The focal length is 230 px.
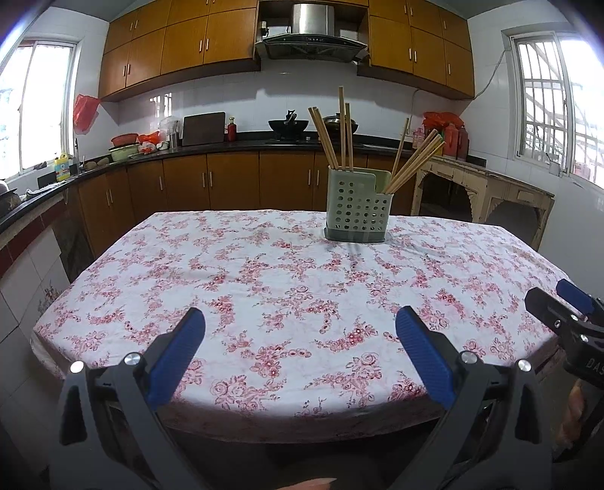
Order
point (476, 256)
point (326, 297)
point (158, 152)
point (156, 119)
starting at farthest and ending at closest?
point (156, 119) → point (158, 152) → point (476, 256) → point (326, 297)

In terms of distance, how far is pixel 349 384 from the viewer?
7.59 inches

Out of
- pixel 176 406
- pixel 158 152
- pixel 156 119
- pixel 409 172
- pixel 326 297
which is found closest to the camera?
pixel 176 406

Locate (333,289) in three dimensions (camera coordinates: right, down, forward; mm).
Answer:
(47, 63, 330)

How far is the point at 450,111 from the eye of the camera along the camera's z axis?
5.908 ft

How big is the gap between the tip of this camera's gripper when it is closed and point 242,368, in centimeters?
12.9

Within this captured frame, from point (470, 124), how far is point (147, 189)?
9.818 ft

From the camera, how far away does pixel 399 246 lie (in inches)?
18.16

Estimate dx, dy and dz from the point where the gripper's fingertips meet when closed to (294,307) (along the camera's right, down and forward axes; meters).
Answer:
(-0.008, 0.044, 0.162)

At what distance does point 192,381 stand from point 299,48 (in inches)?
81.12

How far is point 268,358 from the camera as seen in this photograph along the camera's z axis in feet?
0.720

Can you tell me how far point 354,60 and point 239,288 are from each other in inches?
88.35

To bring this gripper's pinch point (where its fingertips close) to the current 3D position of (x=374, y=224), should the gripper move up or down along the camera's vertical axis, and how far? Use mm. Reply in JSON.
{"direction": "up", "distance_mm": 80}

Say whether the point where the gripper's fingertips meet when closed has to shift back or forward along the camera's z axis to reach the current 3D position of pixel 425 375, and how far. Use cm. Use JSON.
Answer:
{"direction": "back", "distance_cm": 5.5}

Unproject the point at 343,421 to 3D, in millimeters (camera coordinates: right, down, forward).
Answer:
(40, 166, 170)

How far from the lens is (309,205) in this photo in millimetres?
1678

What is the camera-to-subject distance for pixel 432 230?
0.558 meters

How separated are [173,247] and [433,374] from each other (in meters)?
0.467

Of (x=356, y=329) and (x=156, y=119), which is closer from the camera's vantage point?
(x=356, y=329)

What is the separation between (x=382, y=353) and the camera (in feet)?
0.741

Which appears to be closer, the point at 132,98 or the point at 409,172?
the point at 409,172

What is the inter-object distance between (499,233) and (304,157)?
4.180 feet

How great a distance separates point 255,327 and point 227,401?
3.94 inches

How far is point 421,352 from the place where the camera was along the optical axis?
84mm

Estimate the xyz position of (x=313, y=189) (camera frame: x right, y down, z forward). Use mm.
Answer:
(91, -407, 1618)

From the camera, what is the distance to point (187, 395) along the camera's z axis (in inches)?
6.55

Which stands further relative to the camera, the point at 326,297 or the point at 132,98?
the point at 132,98
